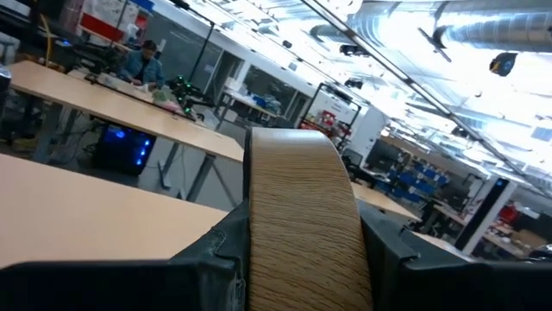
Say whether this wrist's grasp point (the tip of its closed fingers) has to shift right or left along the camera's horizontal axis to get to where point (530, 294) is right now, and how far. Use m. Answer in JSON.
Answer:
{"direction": "right", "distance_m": 0.028}

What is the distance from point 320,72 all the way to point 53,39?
160.53 inches

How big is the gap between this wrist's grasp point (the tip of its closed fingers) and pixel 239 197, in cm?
366.2

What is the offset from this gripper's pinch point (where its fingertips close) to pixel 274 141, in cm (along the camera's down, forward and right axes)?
(-2.6, 0.4, -1.1)

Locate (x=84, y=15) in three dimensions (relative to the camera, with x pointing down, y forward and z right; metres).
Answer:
(-2.271, 4.402, -3.087)

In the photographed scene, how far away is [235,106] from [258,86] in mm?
577

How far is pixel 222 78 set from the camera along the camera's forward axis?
5.128 meters

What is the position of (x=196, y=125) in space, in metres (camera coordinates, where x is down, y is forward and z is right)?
(-0.330, 2.871, -0.839)

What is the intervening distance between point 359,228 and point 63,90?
2.444 meters

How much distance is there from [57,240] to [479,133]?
218.20 inches

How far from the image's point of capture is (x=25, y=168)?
92.5 centimetres

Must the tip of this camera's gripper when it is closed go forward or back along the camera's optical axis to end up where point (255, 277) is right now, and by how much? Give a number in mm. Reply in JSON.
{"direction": "back", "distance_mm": 33}

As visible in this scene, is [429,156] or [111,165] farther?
[429,156]

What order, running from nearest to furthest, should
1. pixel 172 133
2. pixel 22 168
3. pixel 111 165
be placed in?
1. pixel 22 168
2. pixel 172 133
3. pixel 111 165

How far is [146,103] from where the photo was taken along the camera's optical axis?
8.865 feet

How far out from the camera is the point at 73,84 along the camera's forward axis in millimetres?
2181

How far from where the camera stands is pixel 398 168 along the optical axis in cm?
459.2

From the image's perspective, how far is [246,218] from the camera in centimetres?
9.0

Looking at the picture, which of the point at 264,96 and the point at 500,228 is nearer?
the point at 500,228

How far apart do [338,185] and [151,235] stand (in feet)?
3.118

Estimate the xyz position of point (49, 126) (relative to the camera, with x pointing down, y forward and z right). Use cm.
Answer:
(-23.6, 208.9, -172.5)

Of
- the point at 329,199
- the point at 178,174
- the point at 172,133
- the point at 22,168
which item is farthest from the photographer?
the point at 178,174

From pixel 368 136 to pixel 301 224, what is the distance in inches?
201.12

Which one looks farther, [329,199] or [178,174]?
[178,174]

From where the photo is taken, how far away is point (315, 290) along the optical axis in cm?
7.7

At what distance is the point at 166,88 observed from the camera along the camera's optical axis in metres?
3.282

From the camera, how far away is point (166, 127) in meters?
2.313
